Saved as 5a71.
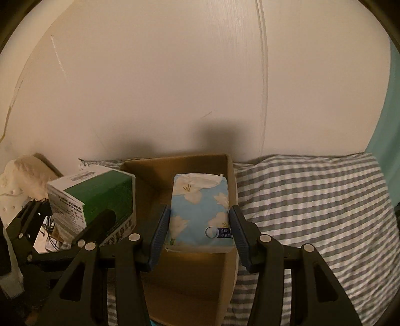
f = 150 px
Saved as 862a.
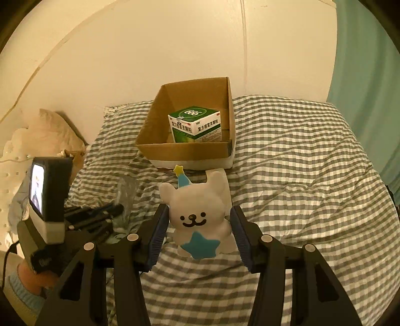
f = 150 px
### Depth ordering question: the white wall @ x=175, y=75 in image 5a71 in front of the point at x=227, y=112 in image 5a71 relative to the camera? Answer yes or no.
Yes

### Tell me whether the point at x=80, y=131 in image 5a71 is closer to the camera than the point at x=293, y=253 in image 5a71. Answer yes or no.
No

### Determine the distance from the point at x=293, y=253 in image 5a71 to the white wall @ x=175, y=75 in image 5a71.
25.6 cm

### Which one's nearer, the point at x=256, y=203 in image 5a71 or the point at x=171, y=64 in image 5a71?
The point at x=171, y=64 in image 5a71

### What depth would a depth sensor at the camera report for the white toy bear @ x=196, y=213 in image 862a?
10.9 cm

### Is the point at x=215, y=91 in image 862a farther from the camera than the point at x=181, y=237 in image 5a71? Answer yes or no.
Yes

